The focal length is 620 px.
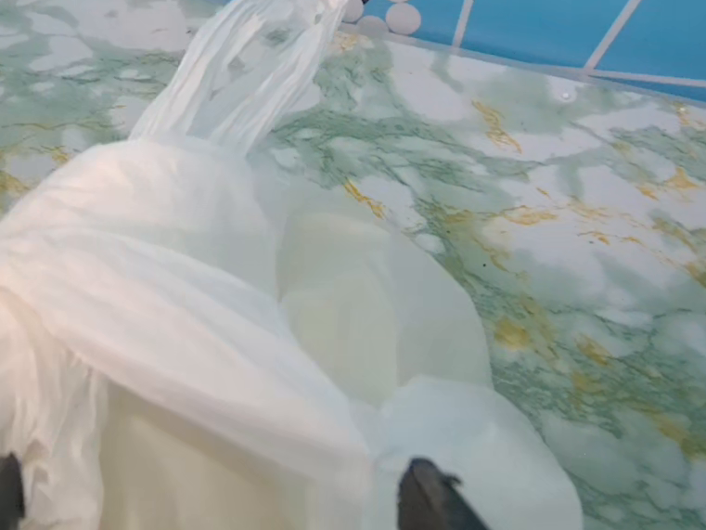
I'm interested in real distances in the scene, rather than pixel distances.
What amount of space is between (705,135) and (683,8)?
0.072 m

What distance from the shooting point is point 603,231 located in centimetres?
35.8

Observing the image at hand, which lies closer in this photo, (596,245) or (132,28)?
(596,245)

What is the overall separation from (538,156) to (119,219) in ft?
0.967

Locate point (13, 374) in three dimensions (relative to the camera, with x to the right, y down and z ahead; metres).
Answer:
(-0.070, 0.022, 0.123)

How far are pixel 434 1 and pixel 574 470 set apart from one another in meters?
0.278

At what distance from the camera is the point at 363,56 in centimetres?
41.0

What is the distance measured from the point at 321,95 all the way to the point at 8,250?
0.292 m

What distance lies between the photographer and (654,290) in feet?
1.131

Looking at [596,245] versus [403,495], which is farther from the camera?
[596,245]

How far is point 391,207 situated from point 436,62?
0.115 m

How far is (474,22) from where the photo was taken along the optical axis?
436 mm

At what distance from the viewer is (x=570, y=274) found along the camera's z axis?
1.126 ft

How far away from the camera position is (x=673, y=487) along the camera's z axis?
0.301 meters

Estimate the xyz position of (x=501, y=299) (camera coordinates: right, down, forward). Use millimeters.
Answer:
(67, 12, 332)

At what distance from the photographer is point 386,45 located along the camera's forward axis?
41.6 cm

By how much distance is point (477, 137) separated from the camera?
0.382 meters

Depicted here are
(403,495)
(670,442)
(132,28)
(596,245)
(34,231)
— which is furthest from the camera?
(132,28)

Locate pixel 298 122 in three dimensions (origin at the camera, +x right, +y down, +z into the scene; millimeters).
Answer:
(-32, -82, 376)

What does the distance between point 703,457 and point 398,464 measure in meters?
0.218

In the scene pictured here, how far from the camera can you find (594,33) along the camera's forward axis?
1.391ft

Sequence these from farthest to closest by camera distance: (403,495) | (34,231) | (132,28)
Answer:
(132,28) → (34,231) → (403,495)

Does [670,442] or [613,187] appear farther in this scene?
[613,187]
